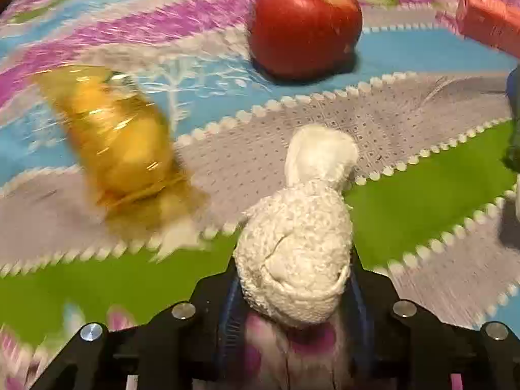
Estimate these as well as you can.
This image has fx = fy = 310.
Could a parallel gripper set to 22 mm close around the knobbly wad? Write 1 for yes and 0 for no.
0

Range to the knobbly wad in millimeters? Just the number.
89

